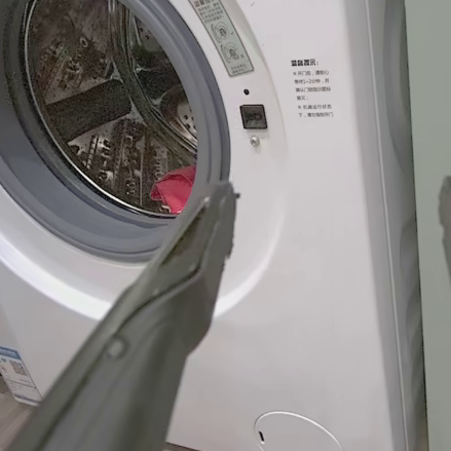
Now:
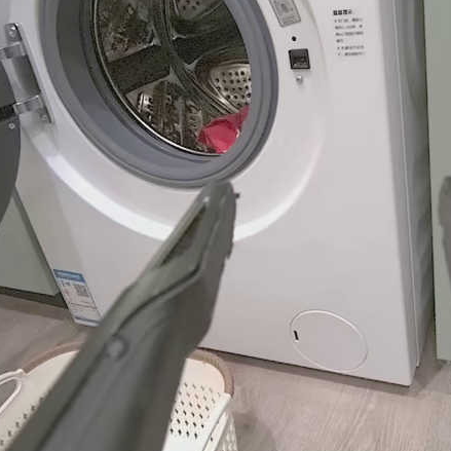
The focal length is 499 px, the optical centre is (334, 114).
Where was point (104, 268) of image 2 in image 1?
[40, 347]
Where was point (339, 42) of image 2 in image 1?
[300, 100]
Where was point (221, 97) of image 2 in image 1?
[189, 137]
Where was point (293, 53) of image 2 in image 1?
[246, 110]
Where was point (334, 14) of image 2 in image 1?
[293, 65]
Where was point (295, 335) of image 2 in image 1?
[260, 436]
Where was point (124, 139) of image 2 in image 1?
[60, 200]
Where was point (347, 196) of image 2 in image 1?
[316, 284]
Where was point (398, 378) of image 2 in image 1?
out of view
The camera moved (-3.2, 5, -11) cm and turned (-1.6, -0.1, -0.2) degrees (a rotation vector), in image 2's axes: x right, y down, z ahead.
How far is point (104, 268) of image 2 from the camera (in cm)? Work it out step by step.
Match in image 1: (40, 347)
Lens distortion: too large to triangulate
Estimated depth ≈ 78.3 cm
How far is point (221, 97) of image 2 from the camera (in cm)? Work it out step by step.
Match in image 1: (189, 137)
Lens distortion: small
With the camera's turn undone = (189, 137) rotated by (1.6, 0.1, 0.2) degrees = (190, 123)
Disparity in x = 190 - 221 = -31 px
Pixels from centre = 190 - 334 = -144 px
Depth = (focal length × move right - pixels from centre × move ahead) / disparity = (499 × (-3.2) - (-144) × (-11)) / (-31) = (-1596.8 - 1584) / (-31) = -3180.8 / (-31) = 102.6 cm
